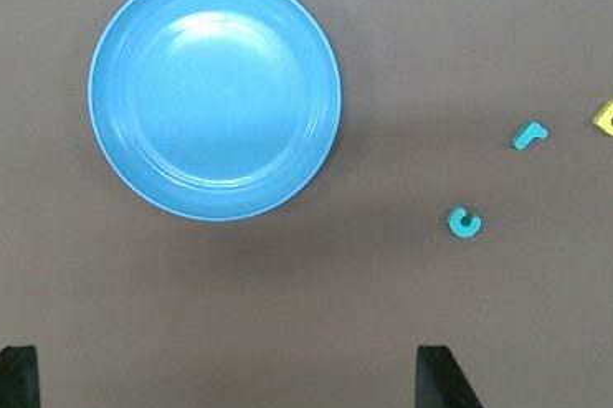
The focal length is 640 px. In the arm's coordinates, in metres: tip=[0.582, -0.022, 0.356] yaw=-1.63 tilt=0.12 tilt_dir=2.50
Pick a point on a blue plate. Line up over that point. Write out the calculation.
Blue plate: pixel (215, 85)
Where the gripper would land: (285, 112)
Error right in the image ≈ -0.056 m
Error up in the image ≈ 0.022 m
Image right, in the arm's axes = (cos(yaw), sin(yaw)) = (cos(-1.63), sin(-1.63)) = (-0.059, -0.998)
Image up, in the arm's axes = (-sin(yaw), cos(yaw)) = (0.998, -0.059)
Move = error right * image right + error up * image up = -0.056 * (-0.059, -0.998) + 0.022 * (0.998, -0.059) = (0.025, 0.055) m
New position = tip + move = (0.582, -0.022) + (0.025, 0.055) = (0.607, 0.033) m
Distance to move = sqrt(0.025^2 + 0.055^2) = 0.060 m
Lined up already (within 0.02 m)? 0.060 >= 0.02, so no
